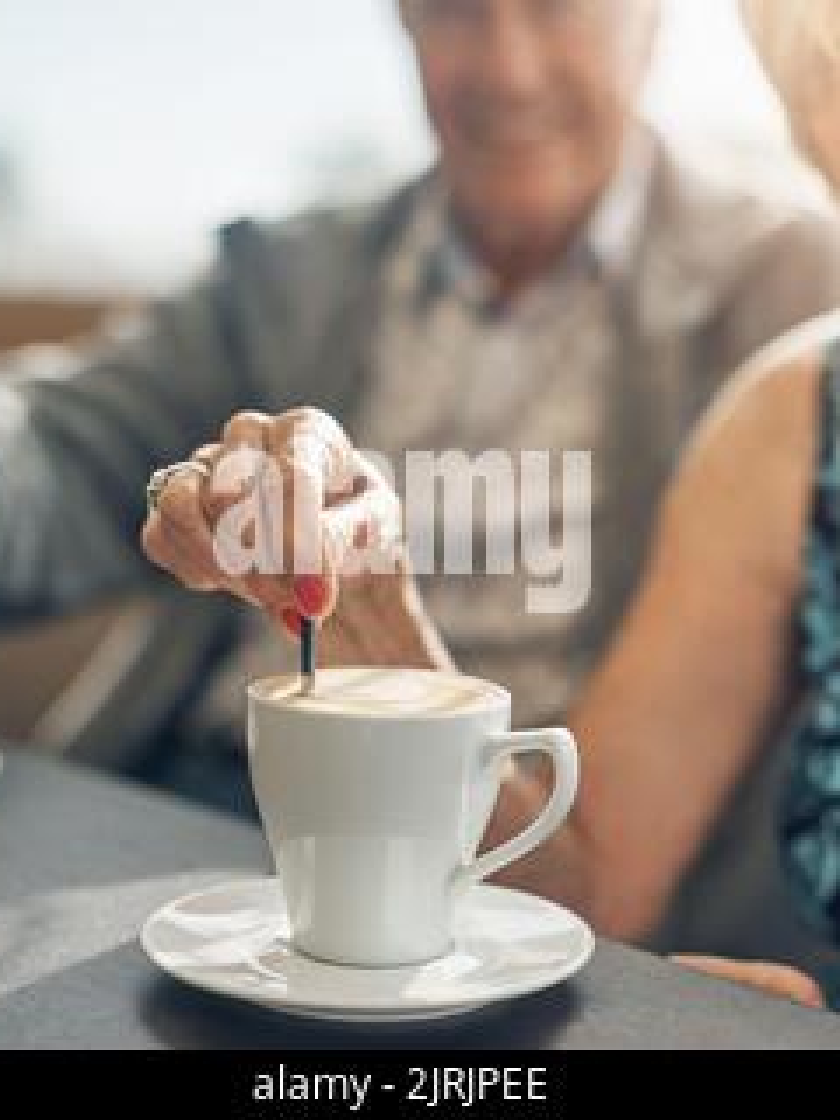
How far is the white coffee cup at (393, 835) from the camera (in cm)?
64.0
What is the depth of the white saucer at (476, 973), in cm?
65.1
